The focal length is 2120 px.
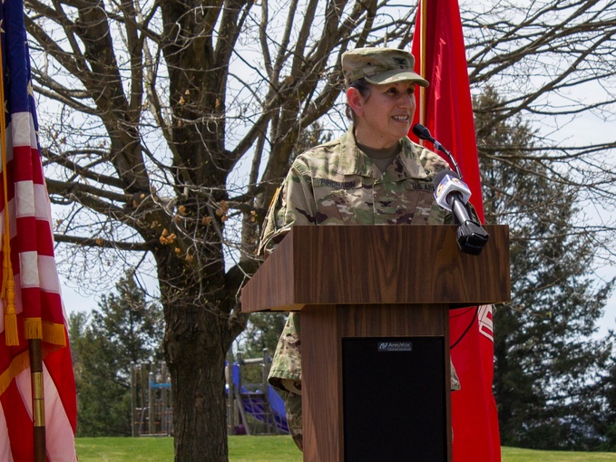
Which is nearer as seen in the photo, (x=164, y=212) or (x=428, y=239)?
(x=428, y=239)

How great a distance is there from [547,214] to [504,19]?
1.64m

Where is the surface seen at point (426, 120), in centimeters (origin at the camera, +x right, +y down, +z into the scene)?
(57, -53, 1028)

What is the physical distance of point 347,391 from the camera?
5571mm

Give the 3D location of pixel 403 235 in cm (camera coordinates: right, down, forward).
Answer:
(24, 1, 546)

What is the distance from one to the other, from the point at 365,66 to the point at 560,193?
10338mm

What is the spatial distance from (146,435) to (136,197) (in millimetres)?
53233

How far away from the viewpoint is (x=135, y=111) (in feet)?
47.6

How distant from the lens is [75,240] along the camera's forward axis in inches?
582

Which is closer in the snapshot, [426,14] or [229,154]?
[426,14]

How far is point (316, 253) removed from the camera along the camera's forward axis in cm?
535

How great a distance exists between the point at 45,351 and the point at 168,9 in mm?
7545

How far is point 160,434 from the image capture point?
6632 centimetres

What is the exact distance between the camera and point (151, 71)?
49.5 ft

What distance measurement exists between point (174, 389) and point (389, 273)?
440 inches

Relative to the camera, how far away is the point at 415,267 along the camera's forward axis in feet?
18.0

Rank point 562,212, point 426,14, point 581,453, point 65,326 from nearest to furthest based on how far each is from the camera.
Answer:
point 65,326
point 426,14
point 562,212
point 581,453

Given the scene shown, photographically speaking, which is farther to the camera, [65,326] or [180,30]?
[180,30]

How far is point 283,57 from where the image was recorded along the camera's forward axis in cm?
1589

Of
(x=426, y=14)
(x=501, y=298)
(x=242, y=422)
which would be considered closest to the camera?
(x=501, y=298)

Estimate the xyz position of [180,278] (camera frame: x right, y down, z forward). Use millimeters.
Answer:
(-957, 356, 15881)

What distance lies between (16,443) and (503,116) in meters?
9.29

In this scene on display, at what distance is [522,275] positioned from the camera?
69.7 metres
